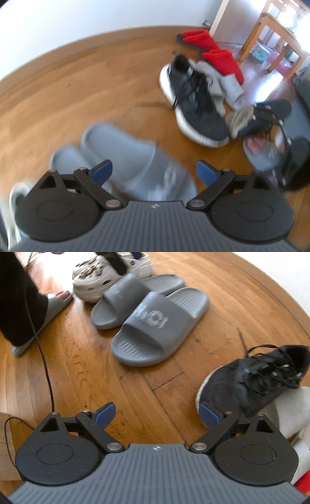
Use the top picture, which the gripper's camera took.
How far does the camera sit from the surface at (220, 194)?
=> 0.07 m
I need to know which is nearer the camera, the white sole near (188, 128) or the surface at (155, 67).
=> the white sole near (188, 128)
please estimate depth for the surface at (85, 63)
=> 0.36 m
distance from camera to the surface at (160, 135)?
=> 0.29 m
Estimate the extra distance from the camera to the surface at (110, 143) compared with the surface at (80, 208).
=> 0.20 m
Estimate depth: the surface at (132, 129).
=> 0.28 m
